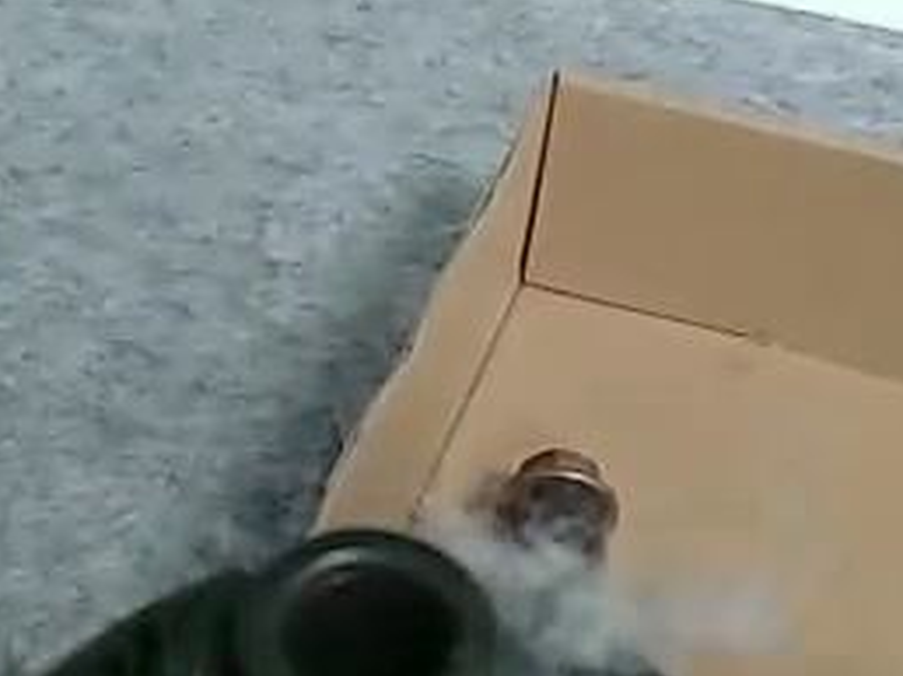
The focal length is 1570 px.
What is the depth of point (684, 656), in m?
0.263
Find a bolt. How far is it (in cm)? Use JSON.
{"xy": [558, 495], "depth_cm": 26.5}
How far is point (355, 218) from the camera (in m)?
0.354
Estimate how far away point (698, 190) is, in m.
0.314
